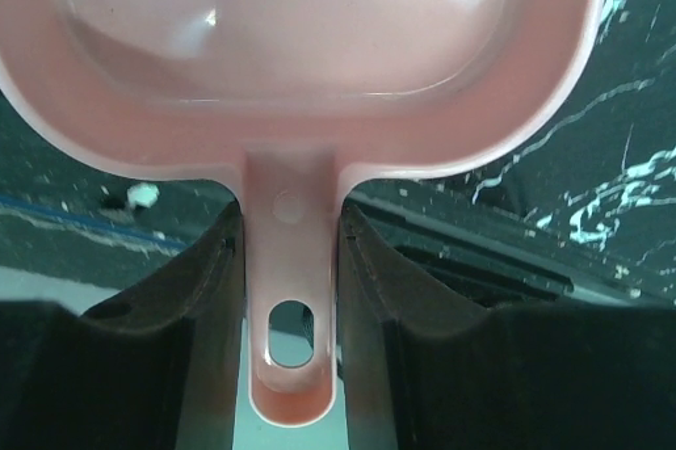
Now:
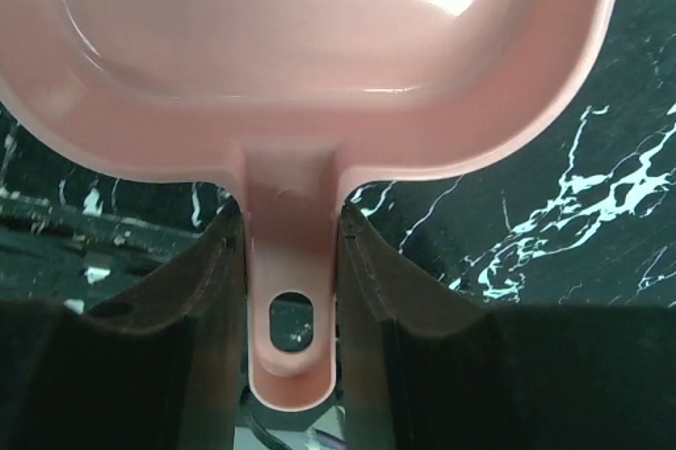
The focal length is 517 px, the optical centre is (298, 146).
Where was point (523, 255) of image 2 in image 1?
[626, 200]
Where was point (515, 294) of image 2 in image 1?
[602, 241]
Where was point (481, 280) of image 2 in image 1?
[572, 221]
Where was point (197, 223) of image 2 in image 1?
hidden
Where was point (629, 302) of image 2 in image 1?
out of view
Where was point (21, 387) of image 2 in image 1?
on the gripper
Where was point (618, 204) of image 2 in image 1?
out of view
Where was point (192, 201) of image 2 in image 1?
hidden
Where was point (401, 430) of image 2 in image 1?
on the gripper
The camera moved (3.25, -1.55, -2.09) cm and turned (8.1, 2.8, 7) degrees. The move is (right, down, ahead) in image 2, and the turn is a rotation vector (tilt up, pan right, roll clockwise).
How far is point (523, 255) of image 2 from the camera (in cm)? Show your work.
In image 1: (626, 200)
Lens distortion: small
Corrected for the turn = (626, 200) rotated by (-8.1, -2.8, -7) degrees = (606, 234)
Disparity in x = 606 − 523 = 83 px
Pixels from centre = 606 − 298 = 308 px
Depth = (focal length × move right − pixels from centre × move ahead) ÷ disparity = (517 × 3.25 − 308 × (-2.09)) ÷ 83 = (1680.25 − (-643.72)) ÷ 83 = 2323.97 ÷ 83 = 28.0 cm
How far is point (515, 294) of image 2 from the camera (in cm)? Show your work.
In image 1: (602, 241)
Lens distortion: small
Corrected for the turn = (602, 241) rotated by (-8.1, -2.8, -7) degrees = (591, 278)
Disparity in x = 591 − 515 = 76 px
Pixels from centre = 591 − 298 = 293 px
Depth = (focal length × move right − pixels from centre × move ahead) ÷ disparity = (517 × 3.25 − 293 × (-2.09)) ÷ 76 = (1680.25 − (-612.37)) ÷ 76 = 2292.62 ÷ 76 = 30.2 cm
